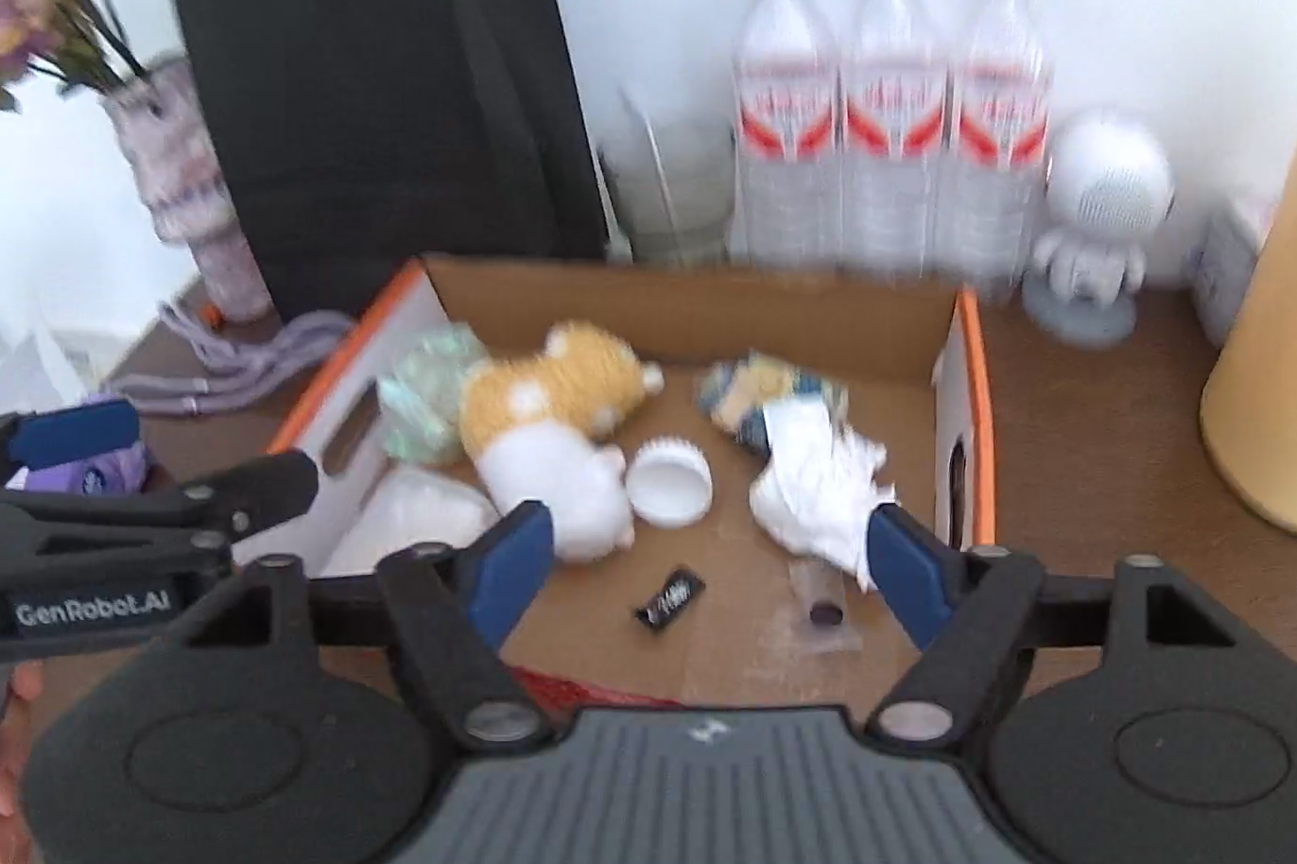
Q1. The white cap @ <670, 481> — how wide is it in reality? I need it in inches. Just the number.
A1. 1.6

Q2. How far is the crumpled tissue @ <815, 481> from where the picture was taken? I need it in inches. Just the number.
A2. 12.0

Q3. Give me the range from the camera to the small black packet @ <670, 599>. I need it in inches. Just the number.
A3. 11.8

